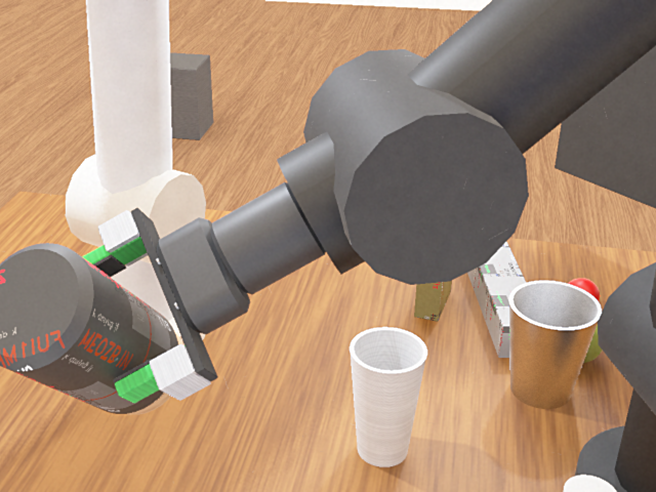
* **larger camera distance the jar at (70, 327) or the cup at (548, 347):** cup
* **viewer distance to point (597, 136) (m):** 1.121
* **larger camera distance point (524, 340) or point (560, 97):** point (524, 340)
* **far object point (76, 245) vs point (544, 285):** point (76, 245)
* **point (448, 111) range from camera (m):** 0.481
